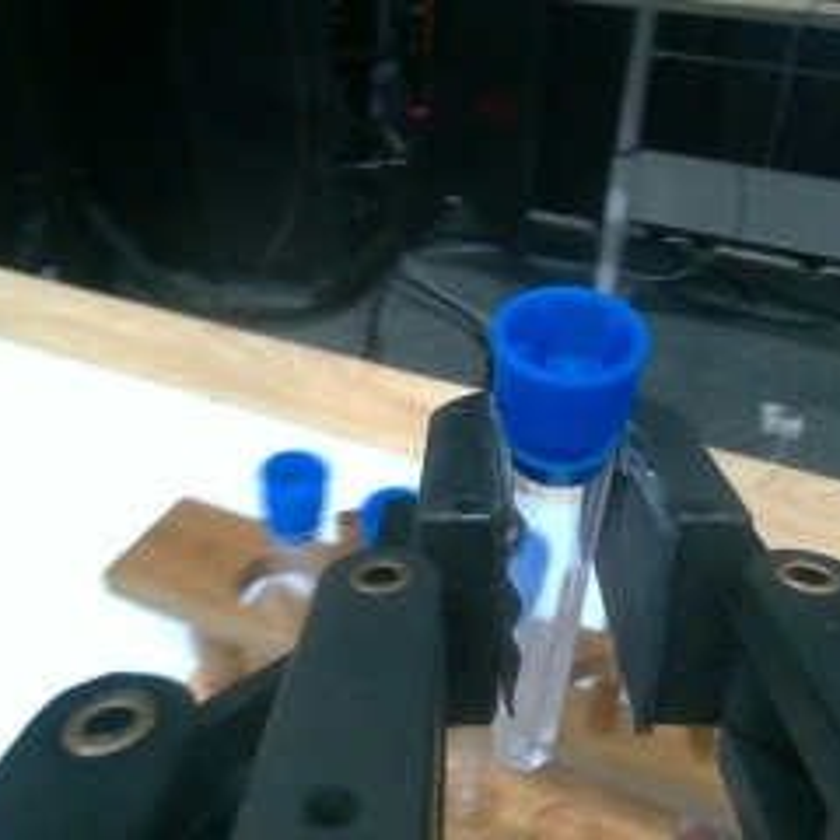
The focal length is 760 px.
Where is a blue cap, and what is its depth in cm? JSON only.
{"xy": [565, 439], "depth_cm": 7.2}
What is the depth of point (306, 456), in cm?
18.4
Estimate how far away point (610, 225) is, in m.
1.615
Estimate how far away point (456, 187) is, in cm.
207.0
